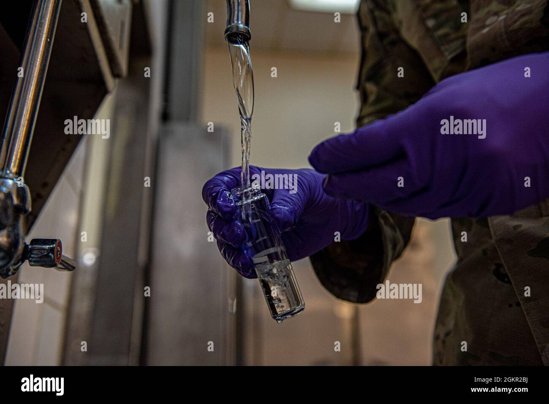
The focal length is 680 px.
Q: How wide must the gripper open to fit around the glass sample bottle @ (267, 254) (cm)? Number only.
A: 2.4
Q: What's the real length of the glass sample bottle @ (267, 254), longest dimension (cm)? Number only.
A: 9.6
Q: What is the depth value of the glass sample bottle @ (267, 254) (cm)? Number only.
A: 46.9
